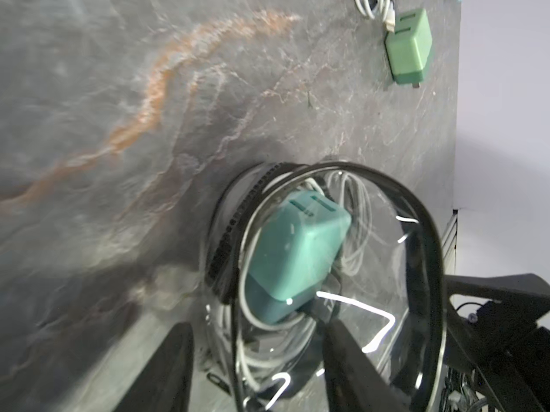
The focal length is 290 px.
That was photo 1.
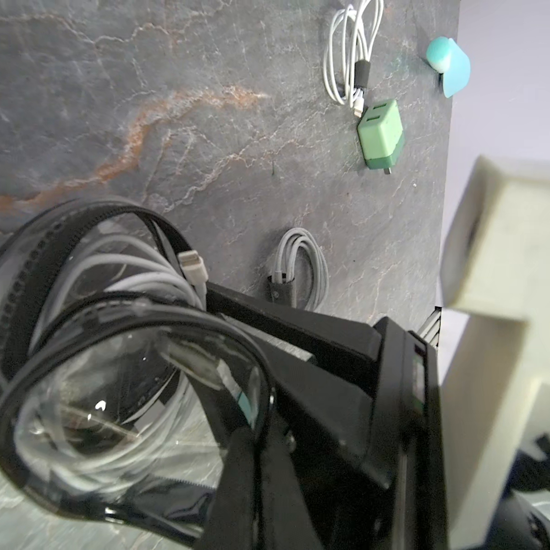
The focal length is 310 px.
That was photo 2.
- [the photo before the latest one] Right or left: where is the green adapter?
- Right
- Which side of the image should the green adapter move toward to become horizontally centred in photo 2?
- Left
